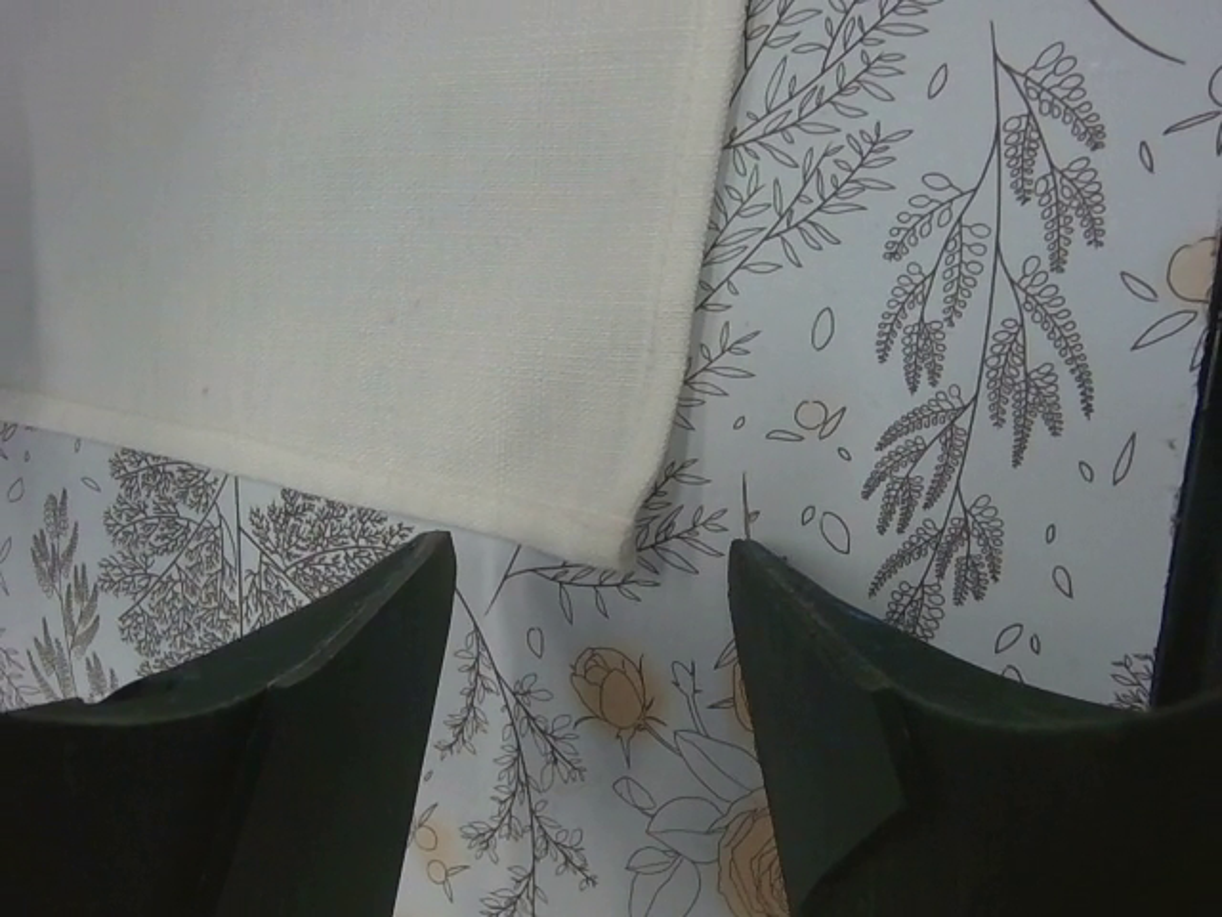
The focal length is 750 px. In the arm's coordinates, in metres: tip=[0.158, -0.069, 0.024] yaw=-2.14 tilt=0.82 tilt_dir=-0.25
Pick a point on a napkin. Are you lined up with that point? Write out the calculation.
Napkin: at (363, 249)
Spot straight below the gripper: (609, 542)
Error right in the image ≈ -0.060 m
Error up in the image ≈ 0.065 m
Image right, in the arm's axes = (cos(yaw), sin(yaw)) = (cos(-2.14), sin(-2.14)) = (-0.539, -0.842)
Image up, in the arm's axes = (-sin(yaw), cos(yaw)) = (0.842, -0.539)
Move = error right × image right + error up × image up = -0.060 × (-0.539, -0.842) + 0.065 × (0.842, -0.539) = (0.087, 0.015) m
Goal = tip + move = (0.158, -0.069) + (0.087, 0.015) = (0.245, -0.054) m
Distance to move = √(0.087² + 0.015²) = 0.088 m
Lined up (within 0.02 m)? 0.088 ≥ 0.02, so no
